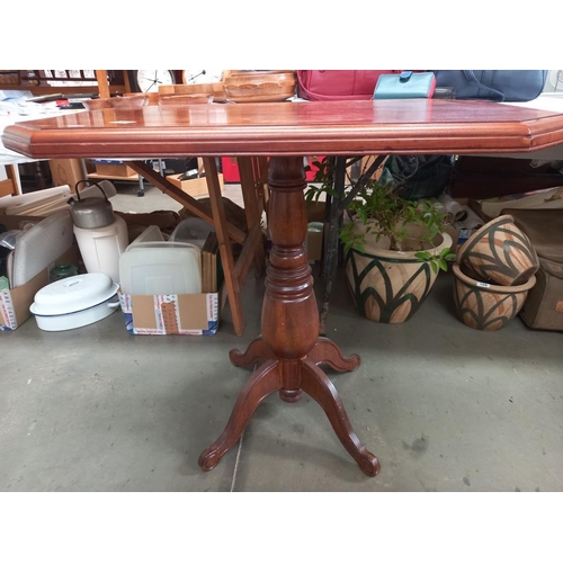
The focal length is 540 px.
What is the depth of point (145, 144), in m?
0.916
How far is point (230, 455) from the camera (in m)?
1.308
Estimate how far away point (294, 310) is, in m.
1.222
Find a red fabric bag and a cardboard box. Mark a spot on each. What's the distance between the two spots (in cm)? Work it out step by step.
Red fabric bag: at (338, 85), depth ≈ 183.8 cm
Cardboard box: at (173, 313), depth ≈ 167.1 cm
Difference in the image plane ≈ 93.3 cm
Depth difference = 183.8 - 167.1 = 16.7 cm
Distance = √(difference in the image plane² + depth difference²) = √(93.3² + 16.7²) = 94.8 cm
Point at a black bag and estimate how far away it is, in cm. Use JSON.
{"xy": [493, 83], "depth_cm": 174.8}
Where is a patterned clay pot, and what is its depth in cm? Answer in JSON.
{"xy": [390, 282], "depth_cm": 162.9}
